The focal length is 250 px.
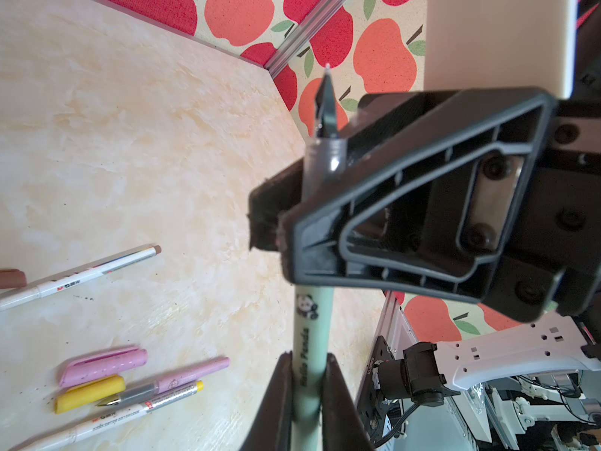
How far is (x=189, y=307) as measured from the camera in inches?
11.60

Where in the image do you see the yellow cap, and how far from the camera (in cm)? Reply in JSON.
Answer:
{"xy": [89, 394], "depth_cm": 20.1}

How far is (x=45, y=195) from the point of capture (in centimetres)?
23.5

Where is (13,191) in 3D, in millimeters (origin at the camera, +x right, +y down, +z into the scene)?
(-245, -27, 220)

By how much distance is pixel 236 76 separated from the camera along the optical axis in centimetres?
57.1

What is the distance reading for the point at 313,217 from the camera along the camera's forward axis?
0.05 metres

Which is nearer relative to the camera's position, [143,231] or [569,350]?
[143,231]

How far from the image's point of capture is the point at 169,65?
0.42 meters

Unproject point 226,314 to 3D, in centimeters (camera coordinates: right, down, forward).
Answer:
(-9.5, 10.5, 32.7)

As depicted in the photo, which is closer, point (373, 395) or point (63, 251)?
point (63, 251)

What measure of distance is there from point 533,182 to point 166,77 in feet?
1.60

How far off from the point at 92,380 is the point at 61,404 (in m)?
0.02

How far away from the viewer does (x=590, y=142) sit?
72 millimetres

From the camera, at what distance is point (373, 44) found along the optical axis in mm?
642

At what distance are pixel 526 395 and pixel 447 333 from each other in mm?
768

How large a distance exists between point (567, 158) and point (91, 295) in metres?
0.33

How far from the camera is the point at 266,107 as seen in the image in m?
0.62

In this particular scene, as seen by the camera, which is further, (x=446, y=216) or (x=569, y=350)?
(x=569, y=350)
